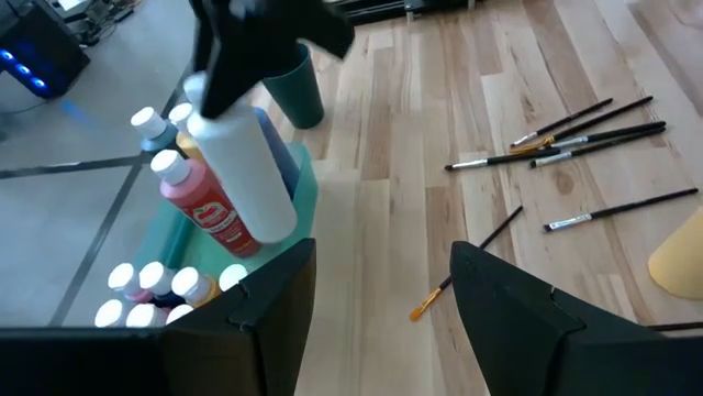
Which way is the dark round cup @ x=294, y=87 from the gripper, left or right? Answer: Left.
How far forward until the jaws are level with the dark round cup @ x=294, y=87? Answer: 0.407 m in the pointing direction.
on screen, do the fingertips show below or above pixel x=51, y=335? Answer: The fingertips appear above pixel x=51, y=335 in the frame.
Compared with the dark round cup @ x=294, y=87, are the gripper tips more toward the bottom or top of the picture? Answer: The gripper tips are nearer the bottom of the picture than the dark round cup @ x=294, y=87.
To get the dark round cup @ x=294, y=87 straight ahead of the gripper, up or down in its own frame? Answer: The gripper should go up.
